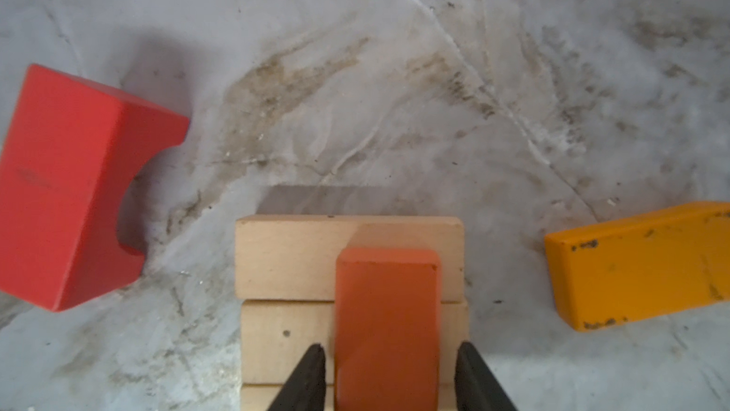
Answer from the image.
Prompt: A point further along the ray from the yellow block at 661,262 past the orange block at 387,281 lies on which side of the orange block at 387,281, right or left?
Response: left

Prompt: If the robot must leave behind whichever item appears nearer the bottom of the photo, which of the orange block at 387,281 or the red arched block at 84,131 does it take?
Response: the red arched block

Prompt: Scanning the image column by column from left to right, which do you reach first, the yellow block at 661,262 or the orange block at 387,281?
Response: the orange block

Prompt: If your eyes travel up the frame, which of the yellow block at 661,262 or the red arched block at 84,131 is the final one they meet?
Response: the red arched block

